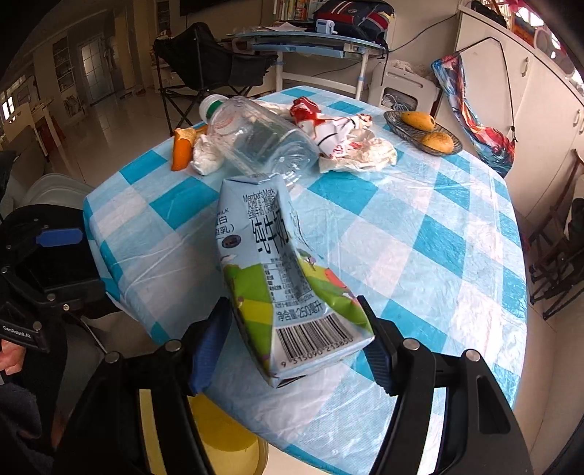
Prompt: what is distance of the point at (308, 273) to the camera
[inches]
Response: Maybe 3.7 in.

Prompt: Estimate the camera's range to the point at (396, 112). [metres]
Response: Roughly 0.336 m from the viewpoint.

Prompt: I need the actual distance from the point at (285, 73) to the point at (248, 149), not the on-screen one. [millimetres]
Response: Best guess: 1514 mm.

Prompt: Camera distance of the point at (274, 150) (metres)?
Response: I'd estimate 0.154 m.

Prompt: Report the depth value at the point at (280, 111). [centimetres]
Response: Somewhere near 28.0 cm.

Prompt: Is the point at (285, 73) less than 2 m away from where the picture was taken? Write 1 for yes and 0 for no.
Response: 1

